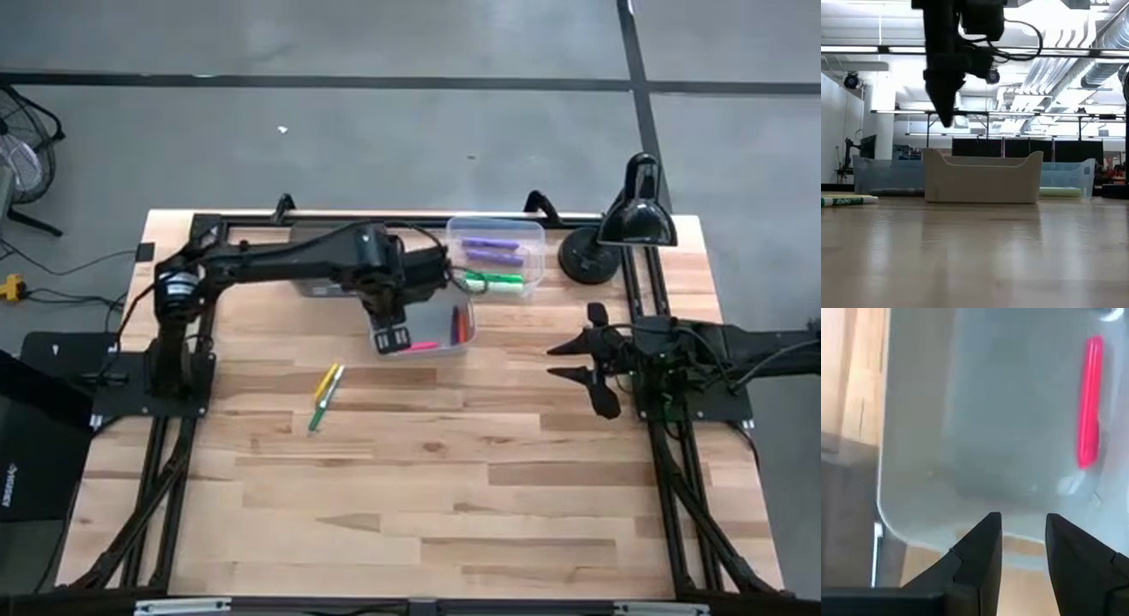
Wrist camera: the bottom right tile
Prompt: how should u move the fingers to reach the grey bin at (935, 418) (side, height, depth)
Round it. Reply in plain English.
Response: Travel 6cm to the left, 2cm up and 12cm forward.

